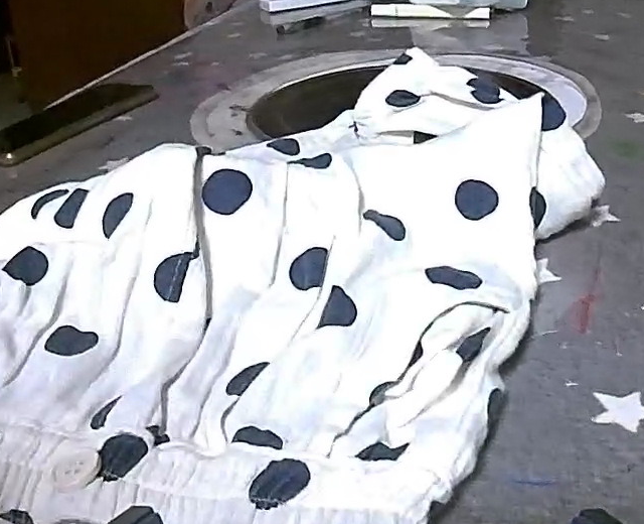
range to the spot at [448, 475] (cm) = 20.3
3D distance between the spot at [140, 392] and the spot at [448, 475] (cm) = 10.9
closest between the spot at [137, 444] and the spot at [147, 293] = spot at [137, 444]
